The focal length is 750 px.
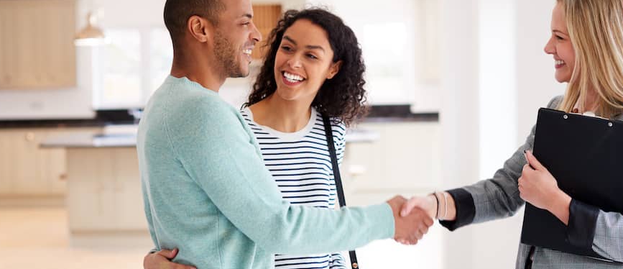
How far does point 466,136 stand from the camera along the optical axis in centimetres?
441

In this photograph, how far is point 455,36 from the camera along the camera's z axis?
4457mm

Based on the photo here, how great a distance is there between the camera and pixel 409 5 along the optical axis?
9.18 metres

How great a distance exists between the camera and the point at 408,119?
8.54 metres

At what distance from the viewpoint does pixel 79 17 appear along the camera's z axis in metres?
8.96

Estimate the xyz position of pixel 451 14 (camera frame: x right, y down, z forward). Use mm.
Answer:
(829, -713, 4497)

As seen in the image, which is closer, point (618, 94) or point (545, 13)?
point (618, 94)

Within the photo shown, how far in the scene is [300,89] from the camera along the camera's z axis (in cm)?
199

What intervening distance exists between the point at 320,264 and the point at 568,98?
0.71 meters

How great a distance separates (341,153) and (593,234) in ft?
2.44

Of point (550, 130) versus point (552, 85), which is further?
point (552, 85)

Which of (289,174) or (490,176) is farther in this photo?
(490,176)

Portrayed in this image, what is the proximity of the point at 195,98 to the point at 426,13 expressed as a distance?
7.79 meters

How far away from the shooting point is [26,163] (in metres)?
8.74

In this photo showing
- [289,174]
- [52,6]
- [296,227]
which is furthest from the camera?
[52,6]

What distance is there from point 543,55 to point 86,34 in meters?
4.89

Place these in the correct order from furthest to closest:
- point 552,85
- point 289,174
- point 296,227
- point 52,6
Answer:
point 52,6
point 552,85
point 289,174
point 296,227

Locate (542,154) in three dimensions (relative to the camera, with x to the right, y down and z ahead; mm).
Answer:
(501, 45, 1651)

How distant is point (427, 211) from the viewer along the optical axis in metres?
1.79

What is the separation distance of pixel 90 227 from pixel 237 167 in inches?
219

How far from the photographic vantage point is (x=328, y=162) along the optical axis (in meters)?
1.98

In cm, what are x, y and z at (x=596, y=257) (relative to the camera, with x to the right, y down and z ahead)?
(59, 26, 159)

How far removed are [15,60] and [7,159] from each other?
1.19 metres
